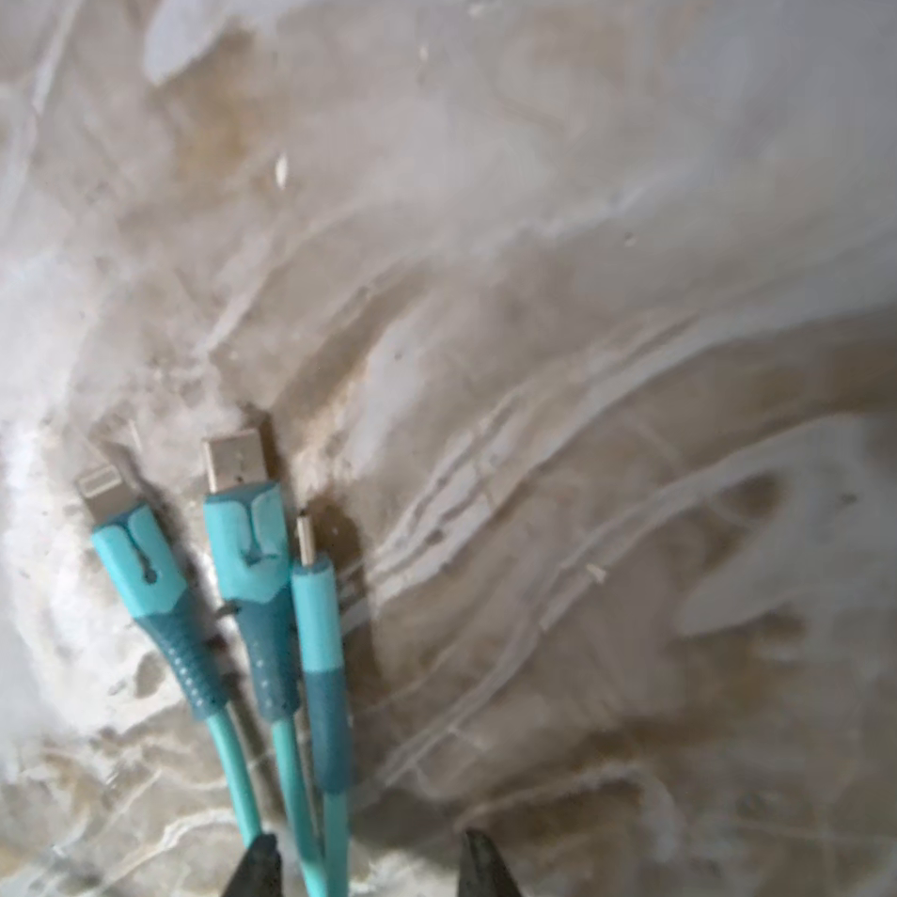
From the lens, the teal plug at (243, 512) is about 3 in away.
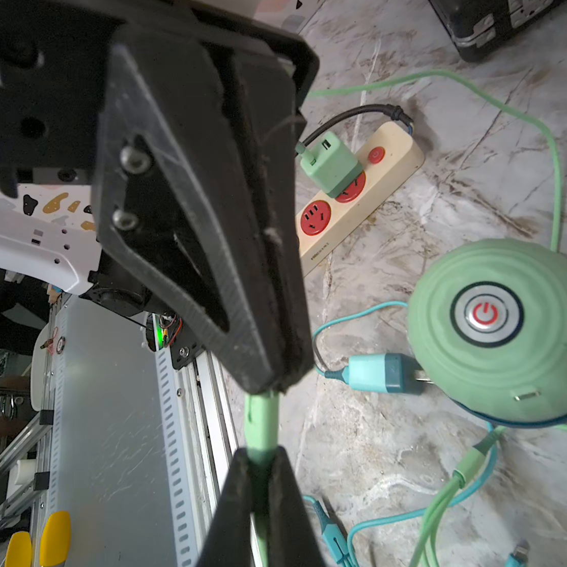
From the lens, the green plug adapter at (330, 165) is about 12 in away.
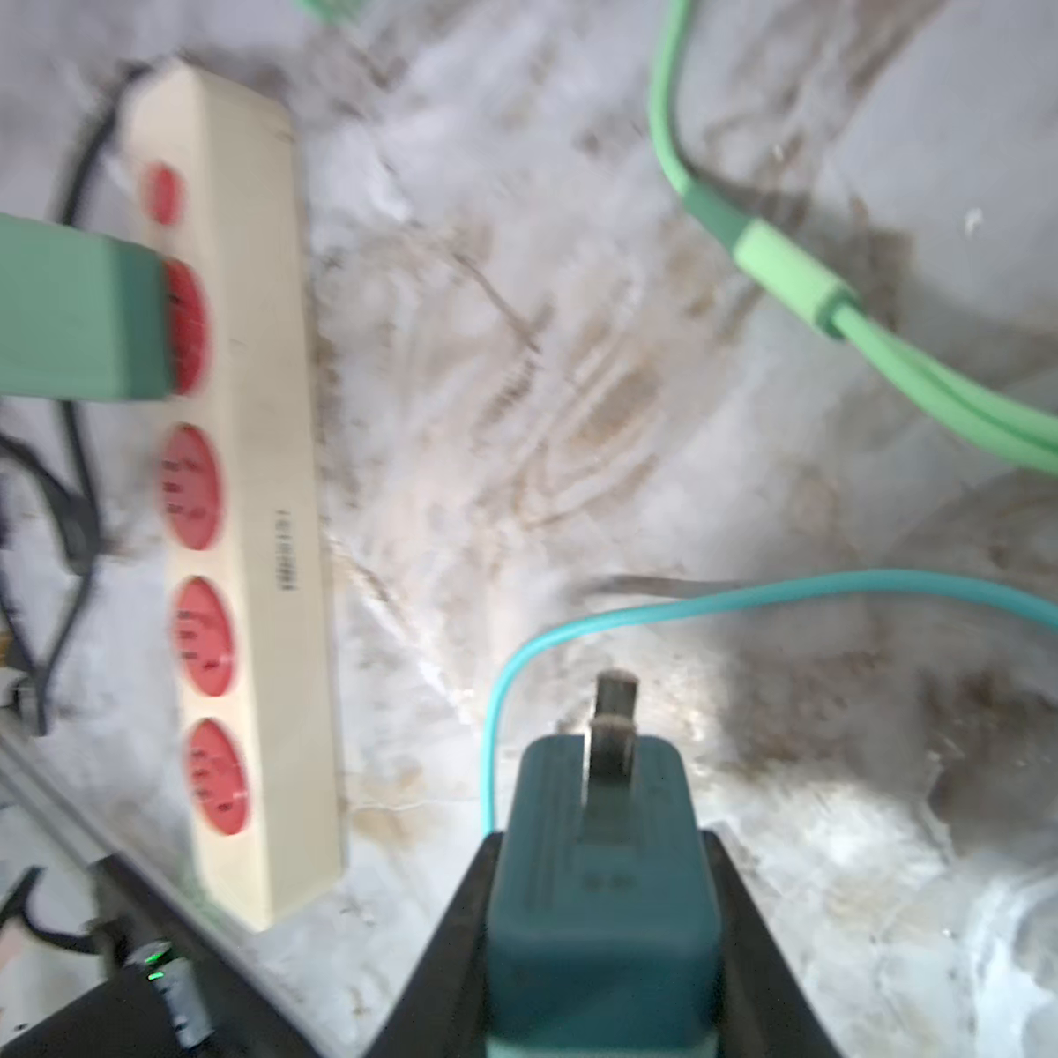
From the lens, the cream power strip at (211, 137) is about 6 in away.
